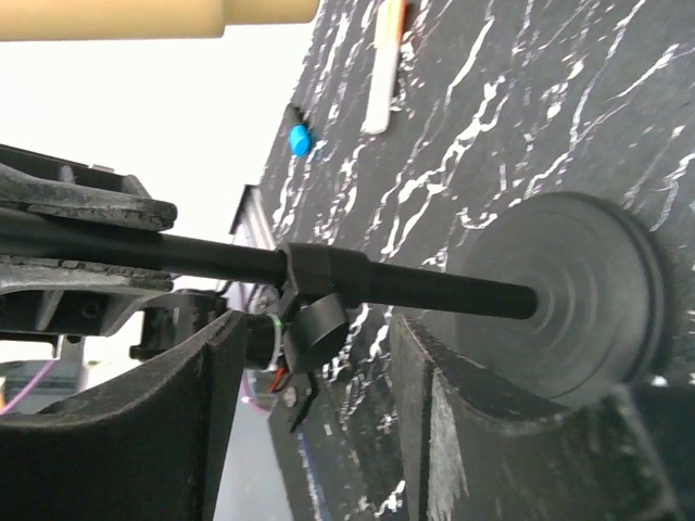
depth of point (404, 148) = 37.8 cm
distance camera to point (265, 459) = 52.3 cm
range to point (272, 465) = 50.6 cm
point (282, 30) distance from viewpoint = 61.3 cm
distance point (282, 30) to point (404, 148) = 34.1 cm
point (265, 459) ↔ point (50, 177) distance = 43.7 cm
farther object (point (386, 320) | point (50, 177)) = point (386, 320)
